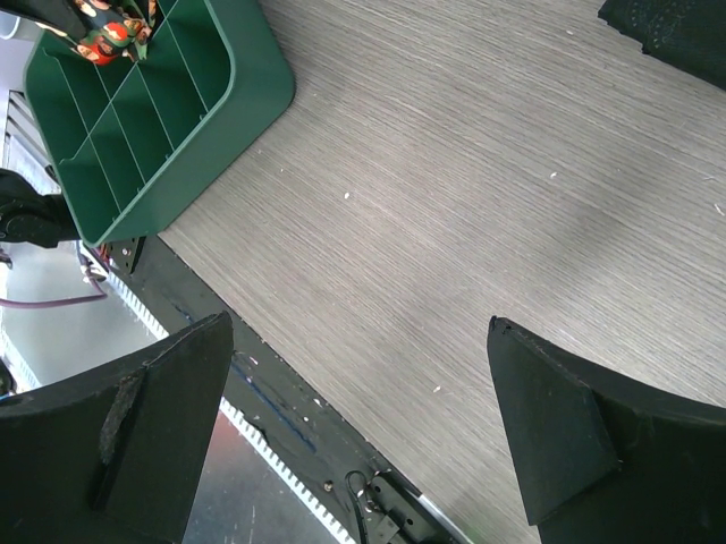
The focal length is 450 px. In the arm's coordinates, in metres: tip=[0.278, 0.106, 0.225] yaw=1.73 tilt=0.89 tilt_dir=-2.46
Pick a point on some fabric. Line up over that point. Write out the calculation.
Fabric: at (682, 33)
Spot straight below the gripper: (512, 263)
Offset right in the image ≈ 0.092 m
Offset up in the image ≈ 0.137 m
Image right, in the arm's axes = (cos(yaw), sin(yaw)) = (cos(1.73), sin(1.73)) = (-0.159, 0.987)
Image up, in the arm's axes = (-sin(yaw), cos(yaw)) = (-0.987, -0.159)
Move = offset right × image right + offset up × image up = 0.092 × (-0.159, 0.987) + 0.137 × (-0.987, -0.159) = (-0.150, 0.069) m
Goal = tip + move = (0.278, 0.106) + (-0.150, 0.069) = (0.128, 0.175) m
Length of the move = √((-0.150)² + 0.069²) = 0.165 m
Lined up already (within 0.02 m)? 0.165 ≥ 0.02, so no
